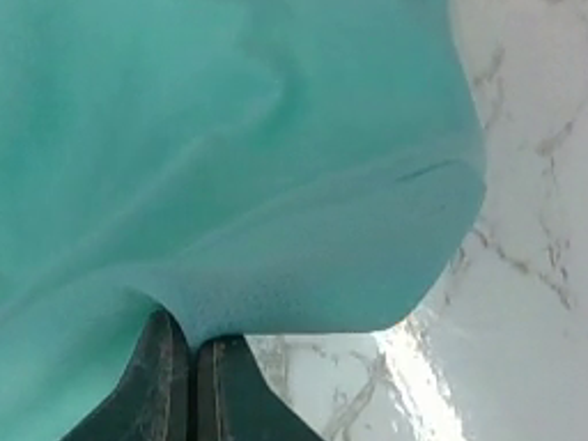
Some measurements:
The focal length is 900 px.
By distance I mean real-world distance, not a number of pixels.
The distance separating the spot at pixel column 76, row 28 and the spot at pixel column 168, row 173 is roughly 0.06 meters.
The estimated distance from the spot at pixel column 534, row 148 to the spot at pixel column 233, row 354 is 0.22 meters.
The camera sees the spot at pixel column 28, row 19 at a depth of 0.32 meters.
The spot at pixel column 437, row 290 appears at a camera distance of 0.32 meters.
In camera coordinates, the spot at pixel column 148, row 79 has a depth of 0.32 meters.
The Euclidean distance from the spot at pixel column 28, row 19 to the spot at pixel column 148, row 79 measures 0.05 meters.
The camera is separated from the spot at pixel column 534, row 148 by 0.32 meters.
